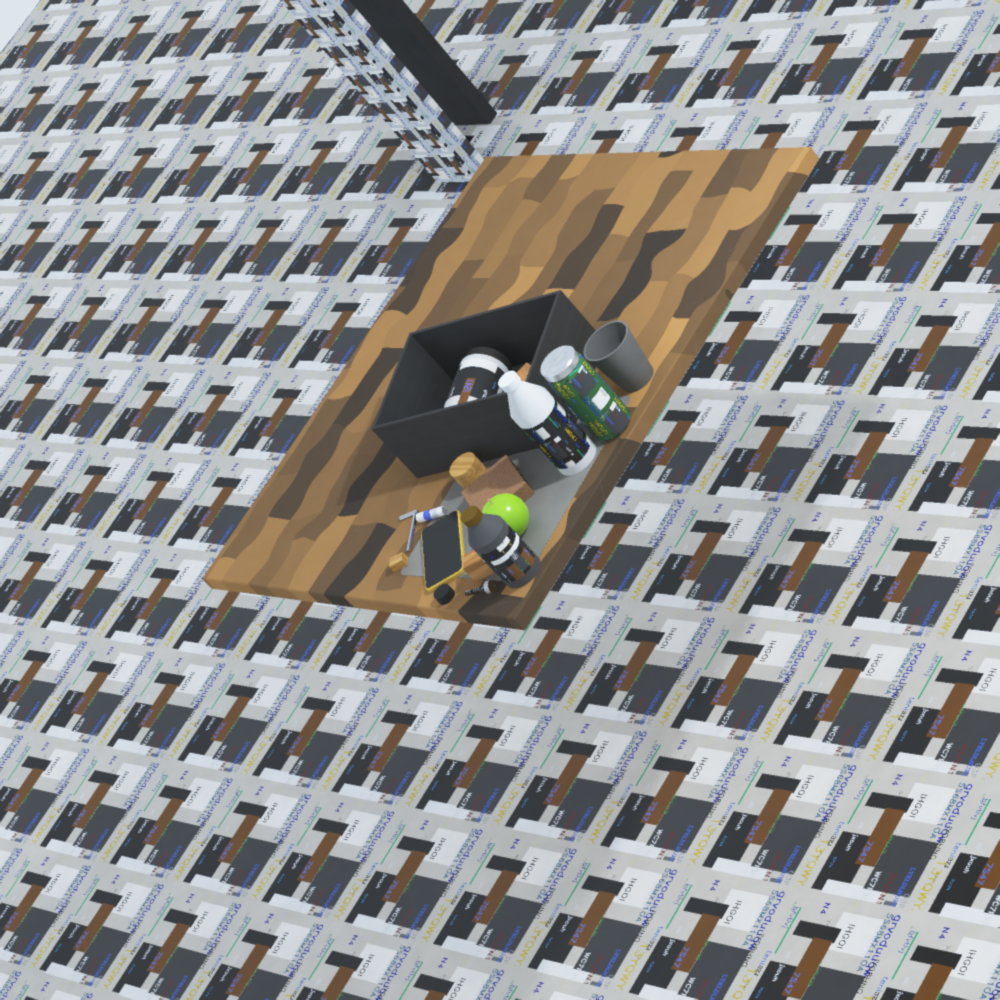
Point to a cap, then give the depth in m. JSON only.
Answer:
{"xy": [444, 594], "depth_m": 4.873}

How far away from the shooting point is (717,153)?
5.236m

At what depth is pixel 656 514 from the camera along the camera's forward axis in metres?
6.252

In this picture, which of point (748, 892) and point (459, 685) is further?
point (459, 685)

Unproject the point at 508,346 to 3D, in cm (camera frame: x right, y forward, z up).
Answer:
(1.3, 514.6, 23.7)

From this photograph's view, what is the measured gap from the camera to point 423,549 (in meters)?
4.992

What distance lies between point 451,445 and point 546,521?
263 mm

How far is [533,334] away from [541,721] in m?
1.151

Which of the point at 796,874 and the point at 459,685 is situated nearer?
the point at 796,874

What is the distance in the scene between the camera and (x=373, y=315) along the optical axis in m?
7.353

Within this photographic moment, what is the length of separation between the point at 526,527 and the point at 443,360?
1.478ft

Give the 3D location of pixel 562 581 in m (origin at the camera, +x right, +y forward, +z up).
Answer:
(0.118, 6.292, -0.154)

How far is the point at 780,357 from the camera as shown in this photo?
634.1 cm

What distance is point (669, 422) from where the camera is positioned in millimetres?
6420

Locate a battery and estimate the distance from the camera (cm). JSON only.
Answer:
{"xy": [431, 514], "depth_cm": 503.4}

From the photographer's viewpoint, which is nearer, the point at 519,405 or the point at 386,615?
the point at 519,405

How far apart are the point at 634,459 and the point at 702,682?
69.2cm

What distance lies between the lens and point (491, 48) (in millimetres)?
7828

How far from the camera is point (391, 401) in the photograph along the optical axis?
5122 millimetres
